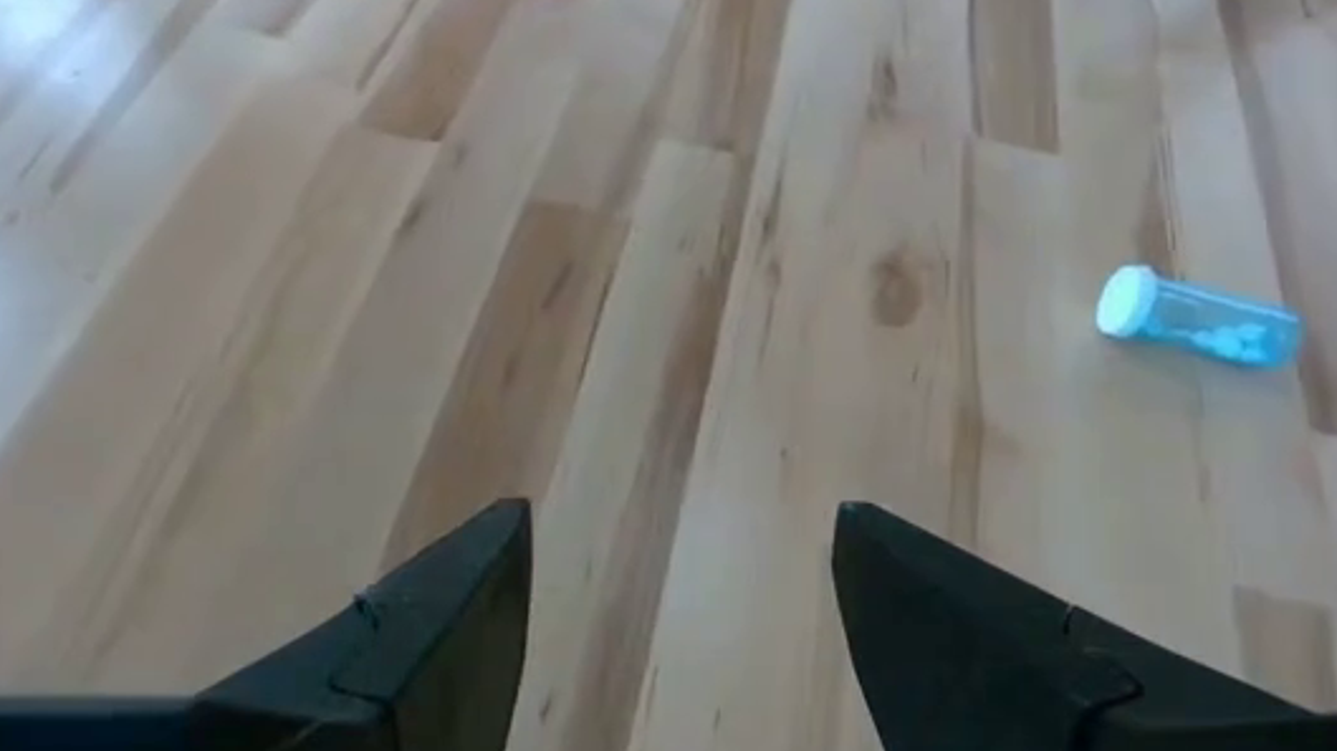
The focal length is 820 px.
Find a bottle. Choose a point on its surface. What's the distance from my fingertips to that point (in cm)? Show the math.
Where the fingertips would meet: pixel (700, 542), depth ≈ 11.0 cm
Bottle: pixel (1199, 317), depth ≈ 29.9 cm
Forward = object depth - fingertip depth = 29.9 - 11.0 = 18.9 cm
Right of the fingertips ≈ 20.2 cm
Down from the fingertips ≈ -4.9 cm
Straight-line distance = √(forward² + right² + down²) = √(18.9² + 20.2² + (-4.9)²) = 28.1 cm
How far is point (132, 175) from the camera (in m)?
0.325
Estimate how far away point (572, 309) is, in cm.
30.5
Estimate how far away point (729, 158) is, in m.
0.349
